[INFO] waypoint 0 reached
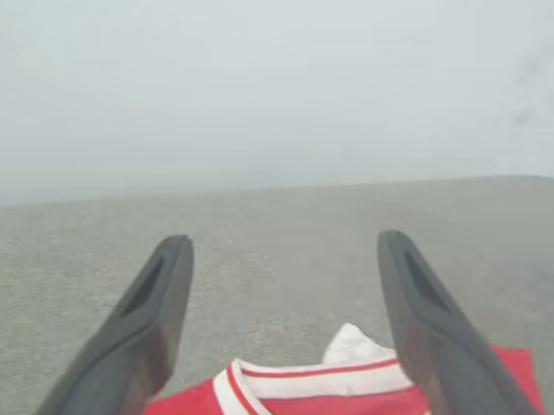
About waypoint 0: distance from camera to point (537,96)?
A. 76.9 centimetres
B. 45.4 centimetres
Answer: A. 76.9 centimetres
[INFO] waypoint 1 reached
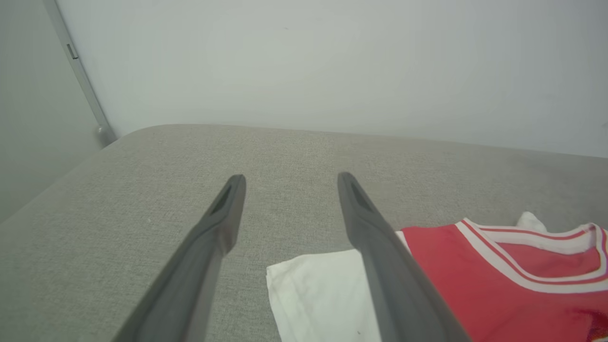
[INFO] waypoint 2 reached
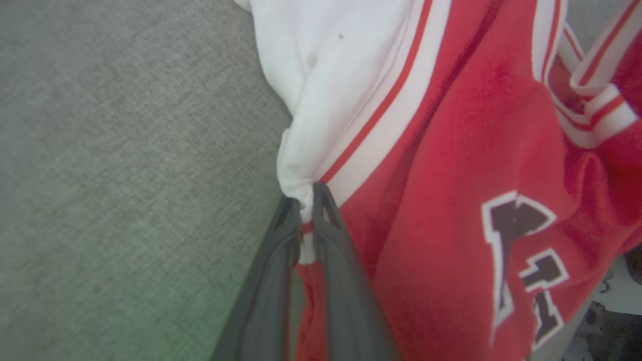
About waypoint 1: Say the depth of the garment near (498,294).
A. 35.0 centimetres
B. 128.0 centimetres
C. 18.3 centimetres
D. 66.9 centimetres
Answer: C. 18.3 centimetres
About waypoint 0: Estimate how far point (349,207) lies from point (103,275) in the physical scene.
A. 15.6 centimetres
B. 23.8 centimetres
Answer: B. 23.8 centimetres
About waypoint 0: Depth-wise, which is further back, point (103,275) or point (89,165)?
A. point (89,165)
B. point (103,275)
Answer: A. point (89,165)
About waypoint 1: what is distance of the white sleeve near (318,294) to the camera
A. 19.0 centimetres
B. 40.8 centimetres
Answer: A. 19.0 centimetres
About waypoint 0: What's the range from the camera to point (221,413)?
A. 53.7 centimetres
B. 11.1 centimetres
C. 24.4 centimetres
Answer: C. 24.4 centimetres
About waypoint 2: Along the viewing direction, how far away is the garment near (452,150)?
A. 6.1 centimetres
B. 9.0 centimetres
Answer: B. 9.0 centimetres
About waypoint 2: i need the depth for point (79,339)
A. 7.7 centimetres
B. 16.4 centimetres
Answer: A. 7.7 centimetres
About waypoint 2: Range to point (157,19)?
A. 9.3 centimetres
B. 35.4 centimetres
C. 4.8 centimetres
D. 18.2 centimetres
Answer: A. 9.3 centimetres
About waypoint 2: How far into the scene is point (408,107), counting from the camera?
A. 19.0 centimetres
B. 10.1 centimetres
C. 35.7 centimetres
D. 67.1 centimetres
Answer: B. 10.1 centimetres
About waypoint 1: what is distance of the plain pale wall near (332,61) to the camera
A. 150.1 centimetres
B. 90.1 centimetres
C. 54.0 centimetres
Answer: C. 54.0 centimetres
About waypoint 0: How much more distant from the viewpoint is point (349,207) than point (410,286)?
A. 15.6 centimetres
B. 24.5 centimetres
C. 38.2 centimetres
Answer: C. 38.2 centimetres
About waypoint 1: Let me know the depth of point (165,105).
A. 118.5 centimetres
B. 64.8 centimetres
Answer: B. 64.8 centimetres
